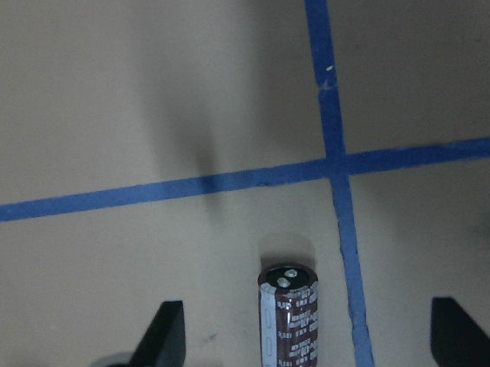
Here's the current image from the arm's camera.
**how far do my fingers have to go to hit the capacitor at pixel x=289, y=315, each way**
0.00 m left; 0.02 m down; 0.04 m forward

